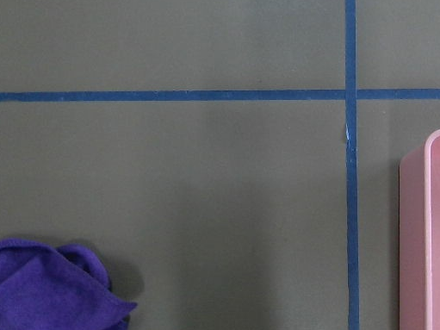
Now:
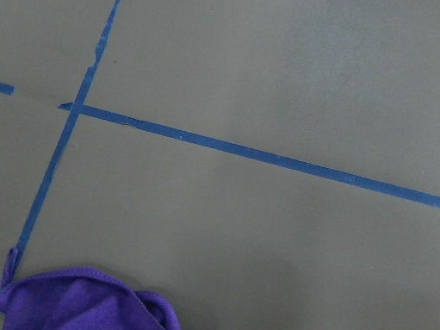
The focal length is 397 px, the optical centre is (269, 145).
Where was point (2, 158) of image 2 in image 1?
out of view
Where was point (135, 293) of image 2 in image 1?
[56, 249]
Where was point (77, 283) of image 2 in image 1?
[3, 255]
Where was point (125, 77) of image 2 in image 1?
out of view
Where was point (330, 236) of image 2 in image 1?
[220, 152]
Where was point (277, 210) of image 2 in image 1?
[167, 141]
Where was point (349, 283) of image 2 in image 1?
[246, 189]
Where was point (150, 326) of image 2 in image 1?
[74, 273]
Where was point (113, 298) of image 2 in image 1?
[36, 259]
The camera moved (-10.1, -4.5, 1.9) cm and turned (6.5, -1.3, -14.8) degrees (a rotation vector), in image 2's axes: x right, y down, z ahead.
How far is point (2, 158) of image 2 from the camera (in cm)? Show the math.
Same point in image 1: out of view, so can't triangulate
Estimated depth ≈ 39.5 cm
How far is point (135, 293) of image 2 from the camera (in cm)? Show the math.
Same point in image 1: (56, 249)
Lens distortion: small
With the camera's turn undone = (56, 249) rotated by (-6.5, 1.3, 14.8) degrees = (36, 238)
Parallax in x = 36 − 135 = -99 px
Pixels from centre = 36 − 269 = -233 px
Depth = (focal length × move right − pixels from centre × move ahead) / parallax = (397 × (-10.1) − (-233) × 1.9) / (-99) = (-4009.7 − (-442.7)) / (-99) = -3567 / (-99) = 36.0 cm
